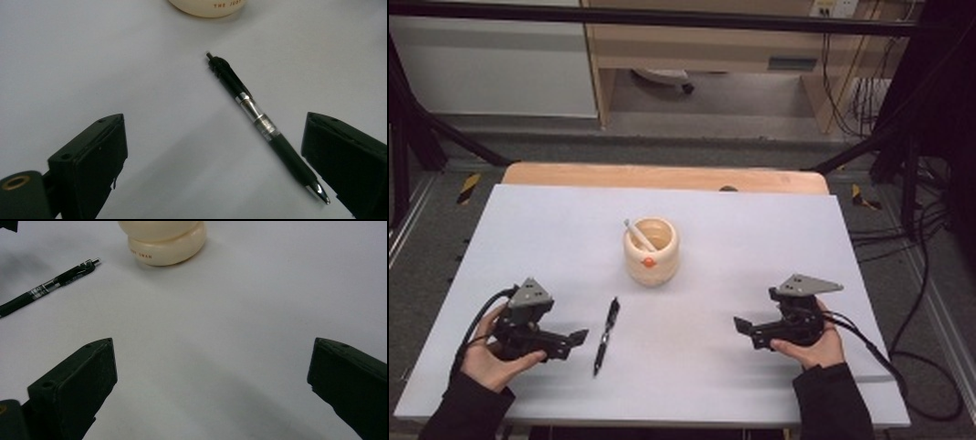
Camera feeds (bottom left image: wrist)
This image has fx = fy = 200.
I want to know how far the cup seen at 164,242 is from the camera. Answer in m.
Depth: 0.217 m.
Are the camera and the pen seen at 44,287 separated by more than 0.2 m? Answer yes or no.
yes
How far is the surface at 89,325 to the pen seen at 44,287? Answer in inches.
The distance is about 3.9 in.
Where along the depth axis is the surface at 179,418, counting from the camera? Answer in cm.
The surface at 179,418 sits about 13.8 cm away.
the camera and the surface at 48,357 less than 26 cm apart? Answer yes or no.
yes
